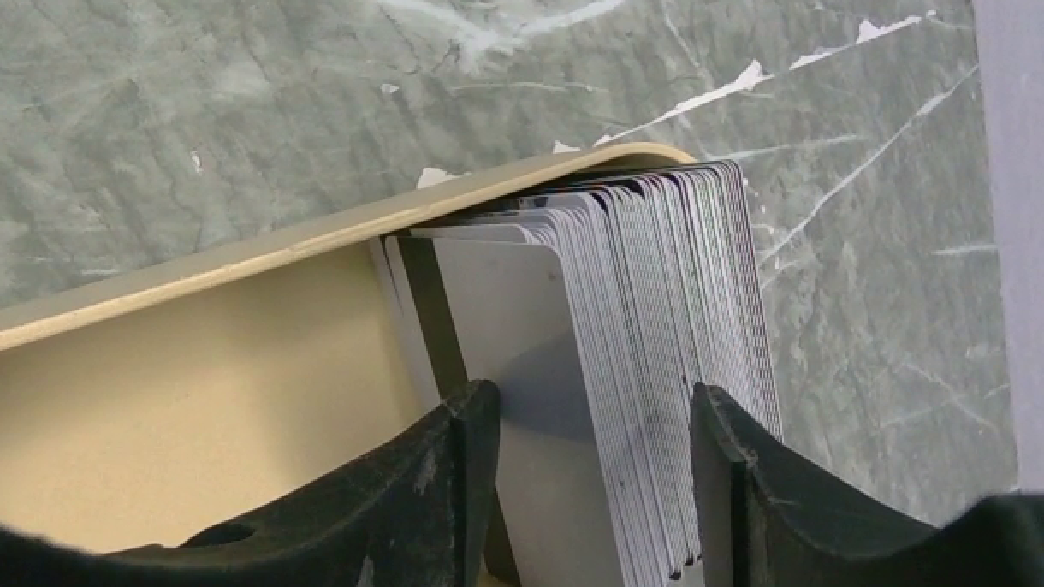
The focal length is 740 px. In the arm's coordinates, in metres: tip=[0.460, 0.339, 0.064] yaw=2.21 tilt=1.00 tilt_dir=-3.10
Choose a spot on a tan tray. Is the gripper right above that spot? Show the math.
Tan tray: pixel (122, 408)
Going straight down, the gripper lands at: (594, 399)
Offset right in the image ≈ -0.074 m
Offset up in the image ≈ 0.000 m
Image right, in the arm's axes = (cos(yaw), sin(yaw)) = (cos(2.21), sin(2.21)) = (-0.597, 0.803)
Image up, in the arm's axes = (-sin(yaw), cos(yaw)) = (-0.803, -0.597)
Move = offset right × image right + offset up × image up = -0.074 × (-0.597, 0.803) + 0.000 × (-0.803, -0.597) = (0.044, -0.059) m
New position = tip + move = (0.460, 0.339) + (0.044, -0.059) = (0.504, 0.280) m
Length of the move = √(0.044² + (-0.059)²) = 0.074 m
Lined up (within 0.02 m)? 0.074 ≥ 0.02, so no
